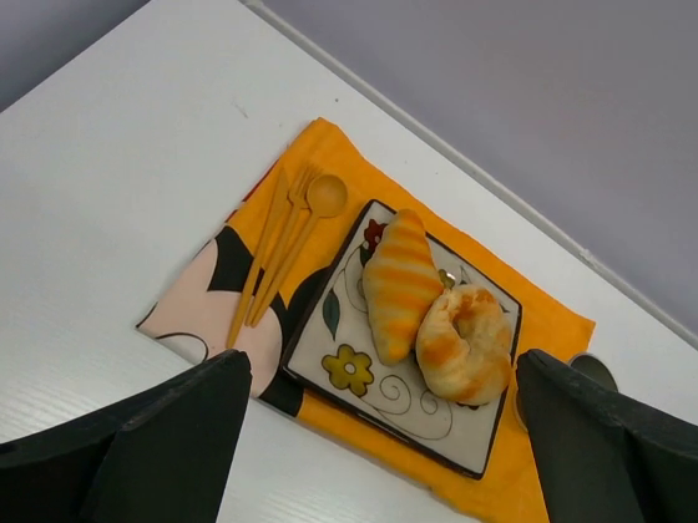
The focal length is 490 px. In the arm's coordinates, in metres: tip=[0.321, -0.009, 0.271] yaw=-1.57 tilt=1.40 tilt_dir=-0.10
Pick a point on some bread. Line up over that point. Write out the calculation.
Bread: pixel (403, 283)
Going straight down, the gripper lands at: (213, 473)
Gap right in the image ≈ 0.121 m
Gap up in the image ≈ 0.162 m
Image right, in the arm's axes = (cos(yaw), sin(yaw)) = (cos(-1.57), sin(-1.57)) = (0.001, -1.000)
Image up, in the arm's axes = (-sin(yaw), cos(yaw)) = (1.000, 0.001)
Move = gap right × image right + gap up × image up = 0.121 × (0.001, -1.000) + 0.162 × (1.000, 0.001) = (0.162, -0.121) m
New position = tip + move = (0.321, -0.009) + (0.162, -0.121) = (0.483, -0.130) m
Distance to move = √(0.162² + (-0.121)²) = 0.202 m
Lined up to begin with (within 0.02 m)? 0.202 ≥ 0.02, so no
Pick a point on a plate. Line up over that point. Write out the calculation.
Plate: pixel (330, 355)
Going straight down, the gripper lands at: (213, 473)
Gap right in the image ≈ 0.075 m
Gap up in the image ≈ 0.099 m
Image right, in the arm's axes = (cos(yaw), sin(yaw)) = (cos(-1.57), sin(-1.57)) = (0.001, -1.000)
Image up, in the arm's axes = (-sin(yaw), cos(yaw)) = (1.000, 0.001)
Move = gap right × image right + gap up × image up = 0.075 × (0.001, -1.000) + 0.099 × (1.000, 0.001) = (0.099, -0.075) m
New position = tip + move = (0.321, -0.009) + (0.099, -0.075) = (0.420, -0.084) m
Distance to move = √(0.099² + (-0.075)²) = 0.124 m
Lined up to begin with (within 0.02 m)? 0.124 ≥ 0.02, so no
